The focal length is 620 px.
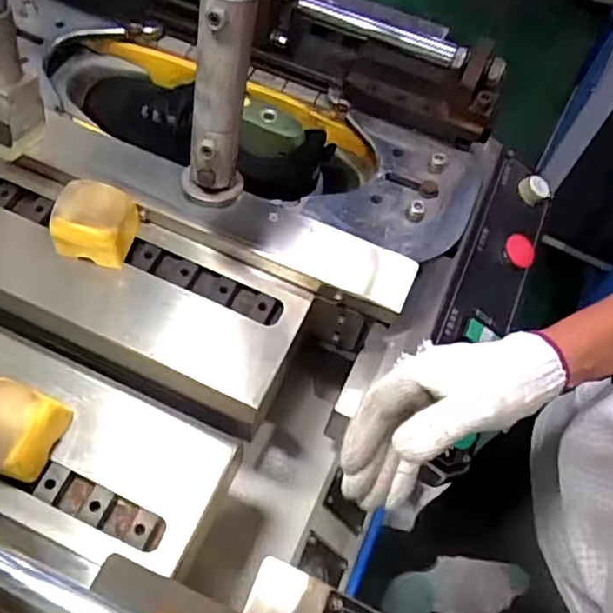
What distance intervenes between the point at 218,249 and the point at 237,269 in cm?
2.5

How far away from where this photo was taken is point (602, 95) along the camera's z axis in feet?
4.136

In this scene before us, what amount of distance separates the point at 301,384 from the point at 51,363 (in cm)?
32.5

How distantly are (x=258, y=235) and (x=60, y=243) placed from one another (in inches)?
7.00

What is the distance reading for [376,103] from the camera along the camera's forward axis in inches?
25.12

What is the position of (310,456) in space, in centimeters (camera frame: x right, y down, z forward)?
(0.5, 17.5, 71.9)

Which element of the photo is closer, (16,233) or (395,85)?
(16,233)

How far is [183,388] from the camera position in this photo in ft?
1.748

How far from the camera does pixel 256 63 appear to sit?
2.234 ft

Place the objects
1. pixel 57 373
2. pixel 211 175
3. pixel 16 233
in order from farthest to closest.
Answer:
1. pixel 16 233
2. pixel 57 373
3. pixel 211 175

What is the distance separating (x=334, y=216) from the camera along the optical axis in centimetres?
58.3

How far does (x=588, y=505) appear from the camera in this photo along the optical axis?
477 millimetres

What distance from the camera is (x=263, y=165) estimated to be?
641 millimetres

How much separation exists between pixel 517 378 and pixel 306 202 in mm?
266

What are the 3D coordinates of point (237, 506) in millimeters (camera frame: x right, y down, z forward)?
(-78, 225, 687)

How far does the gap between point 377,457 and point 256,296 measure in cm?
20.2

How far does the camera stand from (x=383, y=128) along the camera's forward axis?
64.7 centimetres

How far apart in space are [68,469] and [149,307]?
15.2cm

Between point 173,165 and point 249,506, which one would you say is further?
point 249,506

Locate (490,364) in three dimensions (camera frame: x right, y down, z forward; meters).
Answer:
(0.127, 0.041, 0.434)

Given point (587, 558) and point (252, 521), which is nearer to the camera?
point (587, 558)

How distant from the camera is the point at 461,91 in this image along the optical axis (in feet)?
2.007

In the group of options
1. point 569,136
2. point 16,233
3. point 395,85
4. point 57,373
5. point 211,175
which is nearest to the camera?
point 211,175
